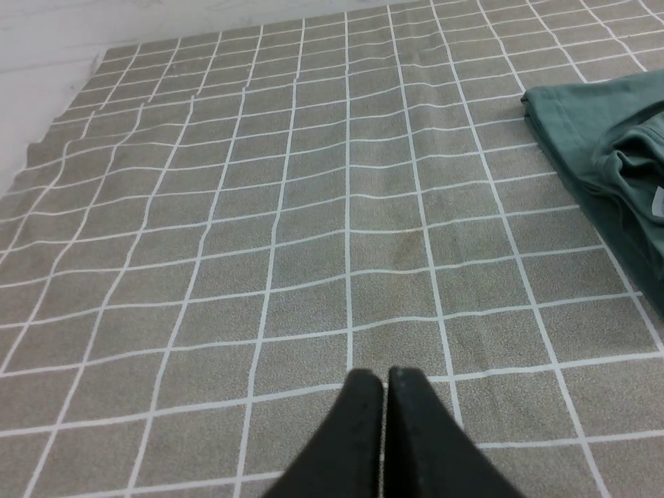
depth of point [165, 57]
Point [165, 57] is at a depth of 692mm.
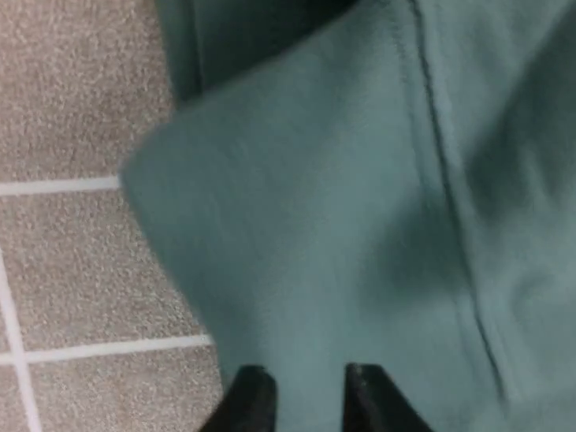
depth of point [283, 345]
Point [283, 345] is at a depth of 163mm.
